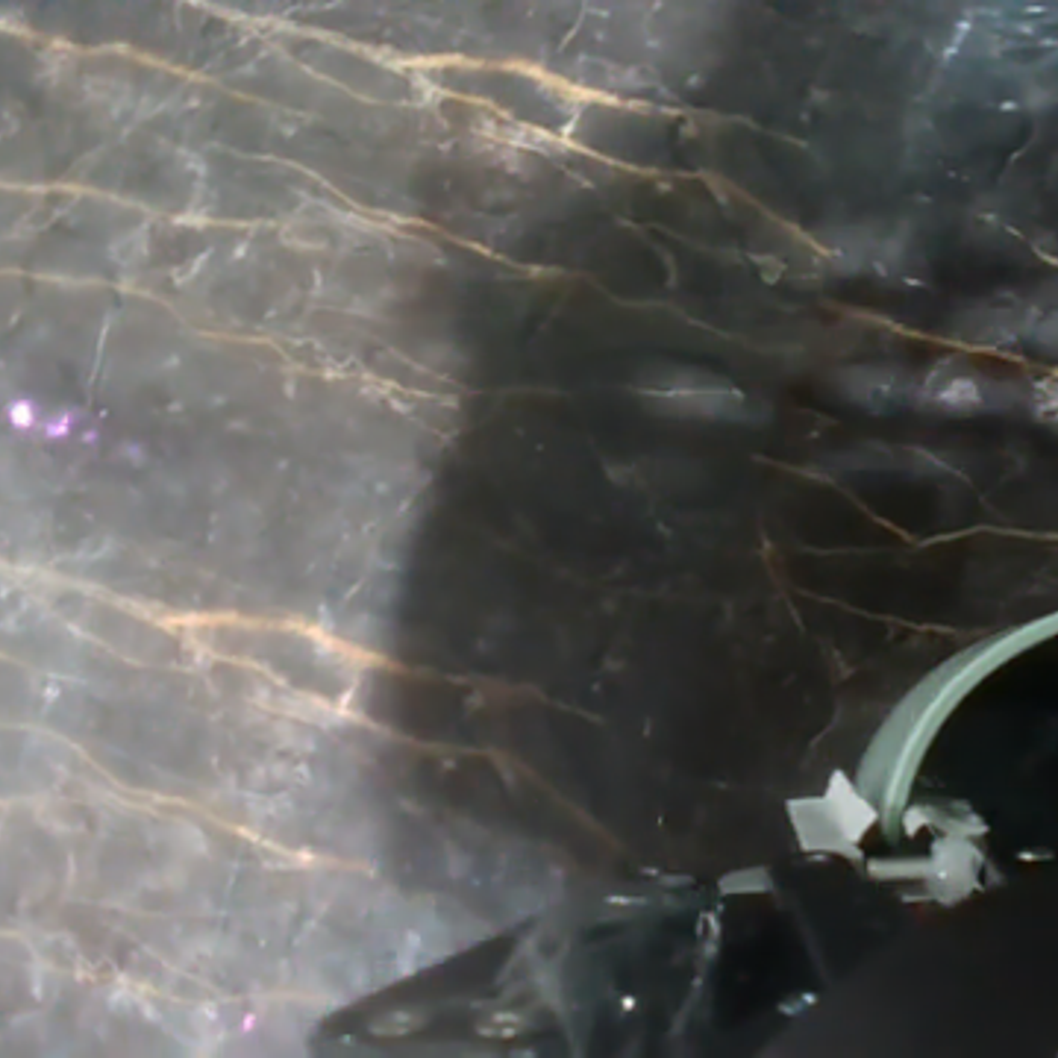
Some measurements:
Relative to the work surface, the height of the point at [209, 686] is 0.0 inches.
